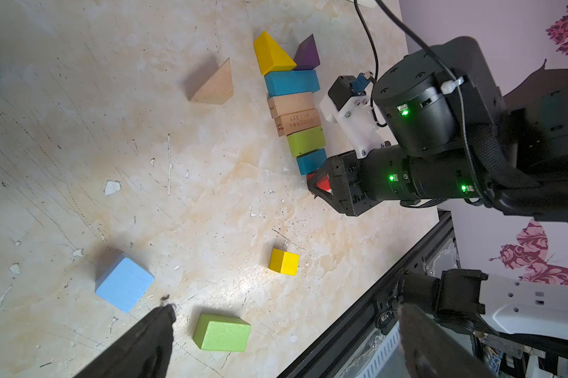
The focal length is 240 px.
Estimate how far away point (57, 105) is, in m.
0.20
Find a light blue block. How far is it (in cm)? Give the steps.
Position in the image: (124, 282)
Edges: (106, 270), (140, 297)
Size in the image = sqrt((140 - 106)**2 + (297 - 270)**2) = 43 px
Actual size ~ 3.3 cm
Depth = focal length * actual size / size in the image = 240 * 3.3 / 43 = 18.4 cm
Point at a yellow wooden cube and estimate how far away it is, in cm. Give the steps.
Position in the image: (283, 261)
Edges: (270, 259), (297, 266)
Size in the image = sqrt((297 - 270)**2 + (266 - 259)**2) = 28 px
Actual size ~ 3.5 cm
Depth = focal length * actual size / size in the image = 240 * 3.5 / 28 = 30.0 cm
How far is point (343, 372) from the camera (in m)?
0.37
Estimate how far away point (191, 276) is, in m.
0.25
